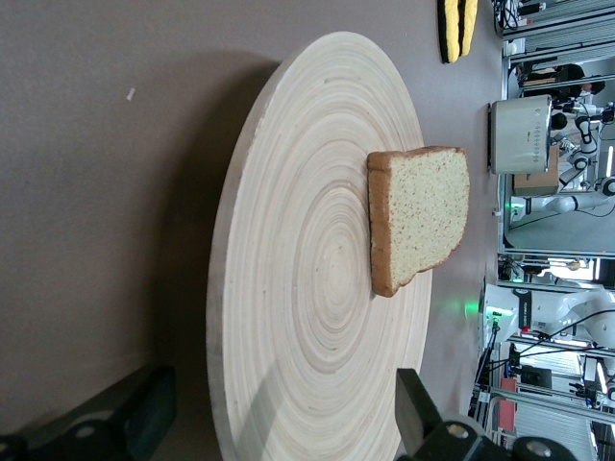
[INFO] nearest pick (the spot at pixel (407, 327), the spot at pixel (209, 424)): the spot at pixel (209, 424)
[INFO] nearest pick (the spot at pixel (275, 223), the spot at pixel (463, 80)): the spot at pixel (275, 223)
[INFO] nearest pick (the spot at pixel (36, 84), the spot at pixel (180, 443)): the spot at pixel (36, 84)
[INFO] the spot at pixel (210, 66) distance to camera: 16.7 cm
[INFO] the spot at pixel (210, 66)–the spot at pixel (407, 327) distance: 27.8 cm
